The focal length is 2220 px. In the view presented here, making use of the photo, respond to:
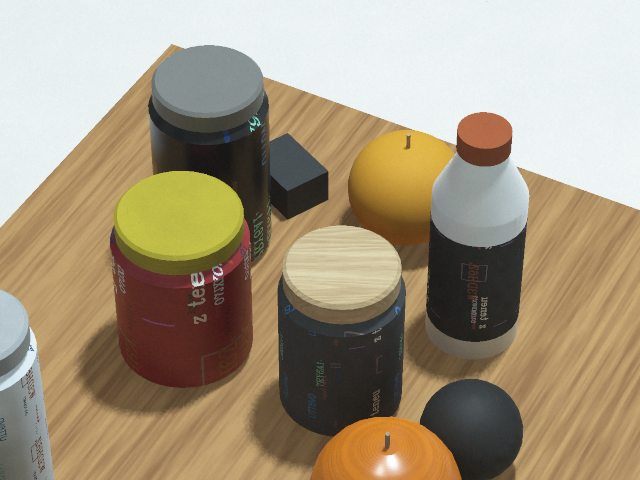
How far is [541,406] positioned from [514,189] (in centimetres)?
13.2

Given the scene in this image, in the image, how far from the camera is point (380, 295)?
3.861 feet

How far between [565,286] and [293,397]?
0.198 meters

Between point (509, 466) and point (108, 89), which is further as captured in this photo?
point (108, 89)

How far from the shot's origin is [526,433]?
124.8 centimetres

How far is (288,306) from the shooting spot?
119.5 cm

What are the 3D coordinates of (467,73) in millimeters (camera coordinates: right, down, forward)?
(98, -110, 1474)

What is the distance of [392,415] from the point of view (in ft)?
4.099

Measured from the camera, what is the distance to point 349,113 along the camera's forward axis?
144.4 centimetres

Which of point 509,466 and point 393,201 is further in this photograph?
point 393,201

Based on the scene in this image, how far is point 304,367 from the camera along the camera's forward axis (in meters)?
1.208

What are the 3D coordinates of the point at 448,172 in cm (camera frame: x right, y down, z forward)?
(7.1, -3.7, 121.9)

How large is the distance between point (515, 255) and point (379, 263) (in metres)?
0.092

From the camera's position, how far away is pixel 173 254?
3.933 ft

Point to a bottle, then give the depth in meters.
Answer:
(477, 242), 1.223 meters

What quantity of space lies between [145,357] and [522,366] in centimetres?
21.8

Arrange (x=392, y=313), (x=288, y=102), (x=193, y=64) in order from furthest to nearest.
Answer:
(x=288, y=102), (x=193, y=64), (x=392, y=313)

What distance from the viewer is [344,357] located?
119.3 cm
